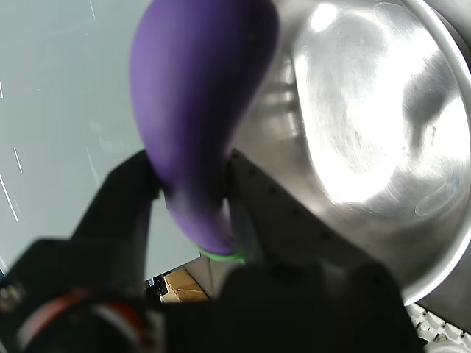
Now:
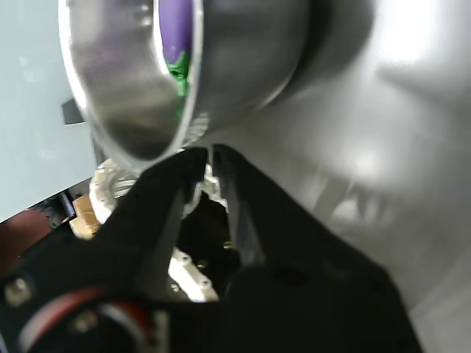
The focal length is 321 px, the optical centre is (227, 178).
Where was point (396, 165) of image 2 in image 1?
out of view
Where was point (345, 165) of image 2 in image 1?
out of view
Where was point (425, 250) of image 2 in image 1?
out of view
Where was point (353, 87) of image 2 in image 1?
out of view
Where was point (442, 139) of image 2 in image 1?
out of view
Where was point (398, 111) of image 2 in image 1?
out of view
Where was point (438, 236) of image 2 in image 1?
out of view
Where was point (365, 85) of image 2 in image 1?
out of view
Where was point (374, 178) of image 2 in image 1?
out of view
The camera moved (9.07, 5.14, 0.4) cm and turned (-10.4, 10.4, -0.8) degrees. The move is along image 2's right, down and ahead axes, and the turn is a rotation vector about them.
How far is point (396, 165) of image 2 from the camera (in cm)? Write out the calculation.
In image 1: out of view, so can't triangulate
Depth ≈ 17.1 cm
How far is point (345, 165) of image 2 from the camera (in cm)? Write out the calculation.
In image 1: out of view, so can't triangulate
Depth ≈ 20.0 cm
